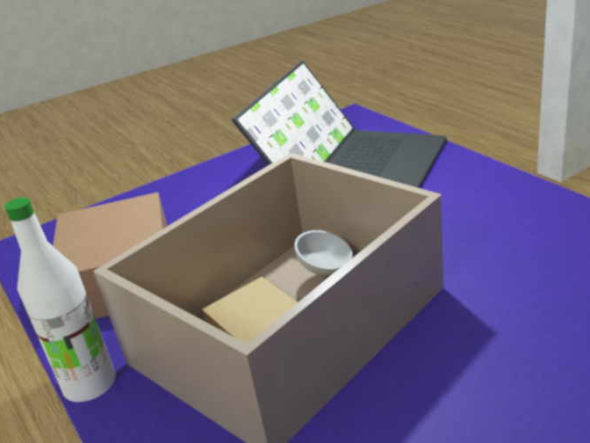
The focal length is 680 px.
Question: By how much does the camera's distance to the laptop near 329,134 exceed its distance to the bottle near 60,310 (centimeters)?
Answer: 62.9 centimeters

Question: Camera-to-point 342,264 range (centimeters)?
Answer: 109.8 centimeters

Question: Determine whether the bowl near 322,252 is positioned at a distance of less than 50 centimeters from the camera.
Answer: no

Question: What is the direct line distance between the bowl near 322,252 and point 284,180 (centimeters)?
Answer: 14.0 centimeters

